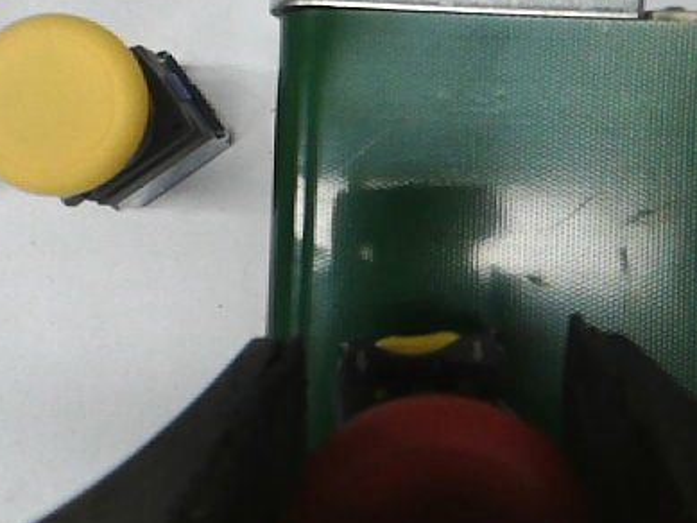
Looking at this photo, what's the depth of the point at (318, 61)?
[A] 18.8 cm [B] 37.0 cm
Answer: A
How far does the camera sit from the point at (357, 169)?
[A] 18.9 cm [B] 4.6 cm [C] 9.3 cm [D] 38.2 cm
Answer: A
Compare the point at (493, 307) with the point at (162, 230): which one is closer to the camera?
[A] the point at (493, 307) [B] the point at (162, 230)
Answer: A
Tell me by how much the point at (237, 34) is farther from the camera than the point at (414, 391).
[A] 12.2 cm [B] 23.5 cm [C] 87.0 cm [D] 45.2 cm
Answer: A
Distance from the point at (357, 169) to the point at (318, 61)? (Unit: cm)
Answer: 2.5 cm
Please report the distance between the lens and the point at (389, 273).
[A] 9.4 cm [B] 4.7 cm [C] 18.9 cm
Answer: C
How far is the point at (237, 34) to the point at (162, 230)?
[A] 6.1 cm [B] 4.3 cm
Answer: A
